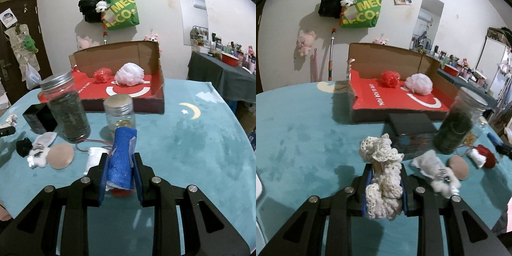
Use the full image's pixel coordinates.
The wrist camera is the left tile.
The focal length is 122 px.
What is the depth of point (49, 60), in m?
1.361
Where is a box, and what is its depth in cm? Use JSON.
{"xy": [120, 58], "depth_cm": 41.7}
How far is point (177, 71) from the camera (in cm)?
111.4
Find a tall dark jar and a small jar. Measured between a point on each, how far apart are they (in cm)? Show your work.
Tall dark jar: pixel (67, 110), depth ≈ 17.6 cm
Small jar: pixel (119, 114), depth ≈ 15.9 cm
Difference across the image ≈ 8.2 cm
Depth difference = 17.6 - 15.9 = 1.7 cm
Total distance = sqrt(difference across the image^2 + depth difference^2) = sqrt(8.2^2 + 1.7^2) = 8.4 cm
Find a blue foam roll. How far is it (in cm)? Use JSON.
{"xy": [122, 157], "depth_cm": 10.6}
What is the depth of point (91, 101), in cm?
26.0
